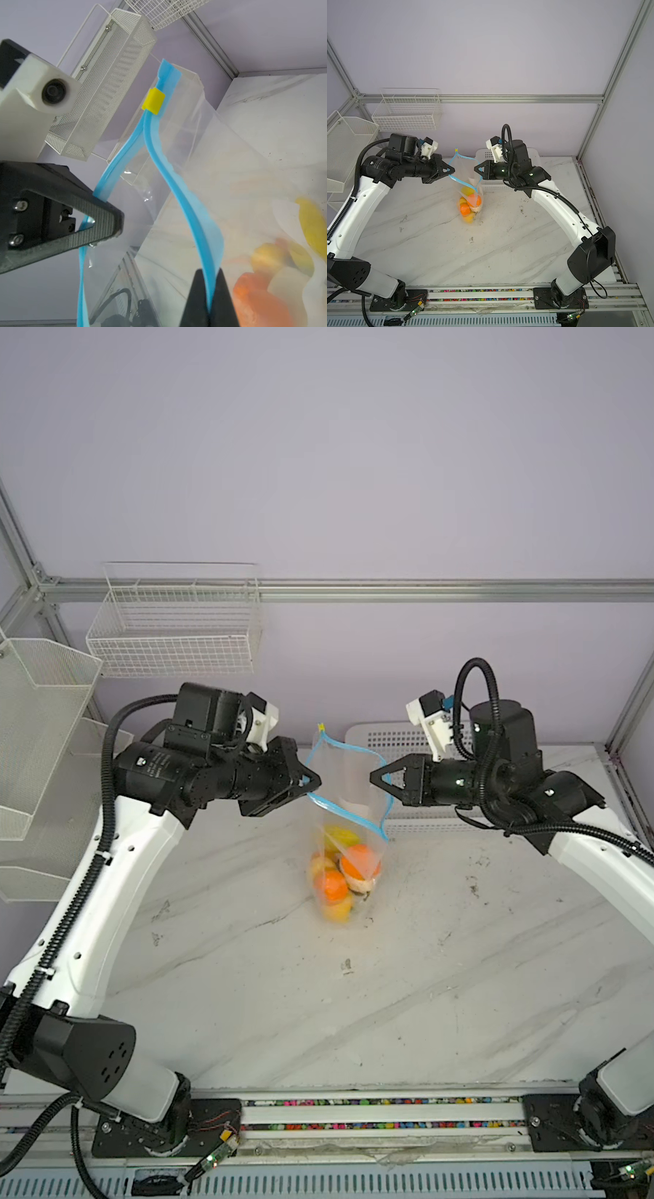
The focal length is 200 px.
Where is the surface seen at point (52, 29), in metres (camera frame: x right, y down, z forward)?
(-0.250, -0.296, 0.542)

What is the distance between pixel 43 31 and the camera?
1.763 feet

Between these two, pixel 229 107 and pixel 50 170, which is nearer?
pixel 50 170

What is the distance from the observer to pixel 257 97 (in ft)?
1.870

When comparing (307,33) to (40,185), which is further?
(307,33)

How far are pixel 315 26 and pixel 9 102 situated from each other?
1.740ft

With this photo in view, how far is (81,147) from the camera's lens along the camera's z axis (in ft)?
1.644

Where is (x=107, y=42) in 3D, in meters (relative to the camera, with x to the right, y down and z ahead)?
(-0.136, -0.292, 0.565)

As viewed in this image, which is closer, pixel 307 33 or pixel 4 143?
pixel 4 143

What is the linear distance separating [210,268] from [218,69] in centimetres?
75.3

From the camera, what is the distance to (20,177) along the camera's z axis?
0.154m

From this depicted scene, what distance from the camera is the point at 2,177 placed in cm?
15.5

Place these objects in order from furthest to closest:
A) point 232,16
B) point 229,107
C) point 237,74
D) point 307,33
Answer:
point 237,74 → point 229,107 → point 232,16 → point 307,33

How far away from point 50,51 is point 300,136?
61.6cm

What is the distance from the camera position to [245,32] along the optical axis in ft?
1.739

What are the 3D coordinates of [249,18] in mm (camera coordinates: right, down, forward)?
(221, -349, 483)

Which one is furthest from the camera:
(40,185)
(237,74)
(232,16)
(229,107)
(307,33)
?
(237,74)

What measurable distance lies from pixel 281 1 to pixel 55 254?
1.794ft

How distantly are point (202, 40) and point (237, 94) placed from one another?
20.2 cm

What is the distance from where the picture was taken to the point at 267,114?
510 millimetres

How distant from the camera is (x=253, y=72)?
652 mm

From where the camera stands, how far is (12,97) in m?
0.162

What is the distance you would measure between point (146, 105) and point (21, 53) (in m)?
0.095
